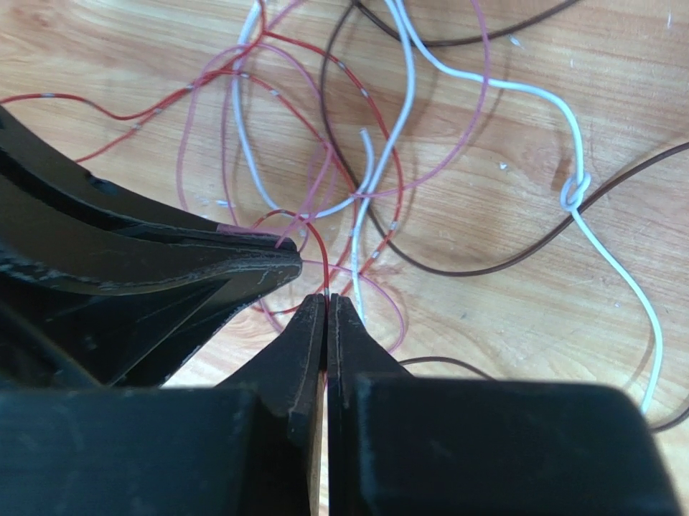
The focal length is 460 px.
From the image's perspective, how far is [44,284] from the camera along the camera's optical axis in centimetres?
8.2

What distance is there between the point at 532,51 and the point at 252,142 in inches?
4.25

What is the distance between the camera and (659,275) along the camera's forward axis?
0.158m

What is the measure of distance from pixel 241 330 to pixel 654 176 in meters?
0.175

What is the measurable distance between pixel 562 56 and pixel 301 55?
0.090 meters

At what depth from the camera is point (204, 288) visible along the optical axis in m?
0.147

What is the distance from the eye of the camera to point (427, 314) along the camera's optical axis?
18.8cm

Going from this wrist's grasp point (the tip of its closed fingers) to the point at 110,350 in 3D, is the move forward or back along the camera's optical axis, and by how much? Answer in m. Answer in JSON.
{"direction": "back", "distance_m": 0.019}

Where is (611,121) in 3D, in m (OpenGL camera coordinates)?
(0.084, 0.043, -0.149)

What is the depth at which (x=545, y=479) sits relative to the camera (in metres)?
0.031

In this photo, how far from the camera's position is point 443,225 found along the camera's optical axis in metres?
0.176

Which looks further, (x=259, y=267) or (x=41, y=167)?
(x=259, y=267)

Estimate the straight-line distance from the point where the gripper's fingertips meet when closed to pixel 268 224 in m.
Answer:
0.064

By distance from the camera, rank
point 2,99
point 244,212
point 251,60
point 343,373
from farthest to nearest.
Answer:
point 2,99, point 244,212, point 251,60, point 343,373

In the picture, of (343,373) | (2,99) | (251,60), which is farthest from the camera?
(2,99)

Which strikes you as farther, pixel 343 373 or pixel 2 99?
pixel 2 99

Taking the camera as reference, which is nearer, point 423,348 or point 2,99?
point 423,348

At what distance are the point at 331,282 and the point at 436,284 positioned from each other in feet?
0.143

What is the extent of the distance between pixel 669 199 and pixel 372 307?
0.109 m

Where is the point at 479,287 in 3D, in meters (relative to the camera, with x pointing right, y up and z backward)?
(0.051, -0.011, -0.178)

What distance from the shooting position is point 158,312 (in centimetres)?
14.0

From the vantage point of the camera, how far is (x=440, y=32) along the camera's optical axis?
0.157m

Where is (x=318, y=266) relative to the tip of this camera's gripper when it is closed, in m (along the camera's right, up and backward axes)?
(-0.004, 0.013, -0.048)

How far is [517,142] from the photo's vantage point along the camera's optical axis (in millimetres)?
159

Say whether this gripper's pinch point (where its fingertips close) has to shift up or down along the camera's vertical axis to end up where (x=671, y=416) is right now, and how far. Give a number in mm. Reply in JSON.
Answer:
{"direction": "down", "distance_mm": 41}

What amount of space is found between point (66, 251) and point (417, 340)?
0.139 metres

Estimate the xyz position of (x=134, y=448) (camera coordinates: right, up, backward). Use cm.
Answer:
(-1.5, -1.3, -3.1)
